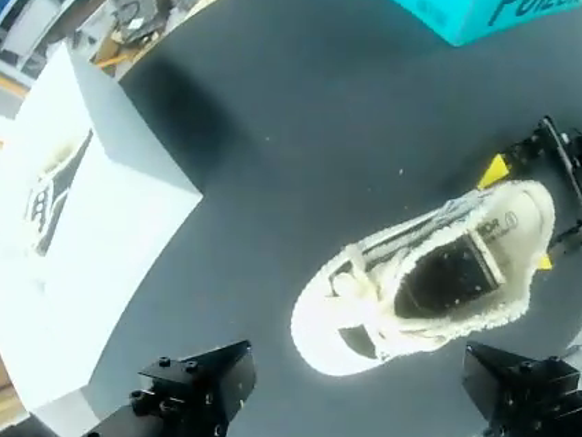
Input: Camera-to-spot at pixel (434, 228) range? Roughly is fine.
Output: approximately 7 inches
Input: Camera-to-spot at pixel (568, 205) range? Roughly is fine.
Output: approximately 8 inches
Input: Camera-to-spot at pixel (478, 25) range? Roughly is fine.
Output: approximately 9 inches
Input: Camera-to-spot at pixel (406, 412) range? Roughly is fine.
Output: approximately 9 inches
